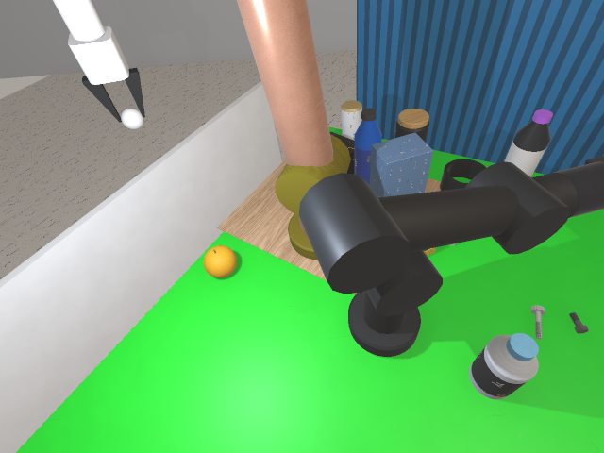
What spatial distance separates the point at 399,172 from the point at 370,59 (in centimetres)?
61.1

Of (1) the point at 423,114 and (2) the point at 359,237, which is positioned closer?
(2) the point at 359,237

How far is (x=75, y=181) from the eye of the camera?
7.446 ft

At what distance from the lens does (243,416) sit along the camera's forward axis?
0.49m

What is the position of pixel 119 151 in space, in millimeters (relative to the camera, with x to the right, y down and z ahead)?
(-1395, -573, 2463)

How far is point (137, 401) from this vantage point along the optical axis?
526 mm

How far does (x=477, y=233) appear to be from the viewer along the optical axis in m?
0.39

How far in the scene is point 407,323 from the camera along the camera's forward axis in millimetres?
520

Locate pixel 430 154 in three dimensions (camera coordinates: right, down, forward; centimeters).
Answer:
(24.3, -13.6, 60.7)

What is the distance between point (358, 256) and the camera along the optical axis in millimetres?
300

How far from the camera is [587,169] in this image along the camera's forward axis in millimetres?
445

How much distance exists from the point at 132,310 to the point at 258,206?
0.45m

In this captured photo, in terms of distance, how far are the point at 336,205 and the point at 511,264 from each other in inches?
18.34

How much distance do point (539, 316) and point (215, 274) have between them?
56.8cm

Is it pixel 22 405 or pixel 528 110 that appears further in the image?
pixel 528 110

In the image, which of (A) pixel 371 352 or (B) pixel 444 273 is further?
(B) pixel 444 273

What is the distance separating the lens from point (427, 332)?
0.54 metres
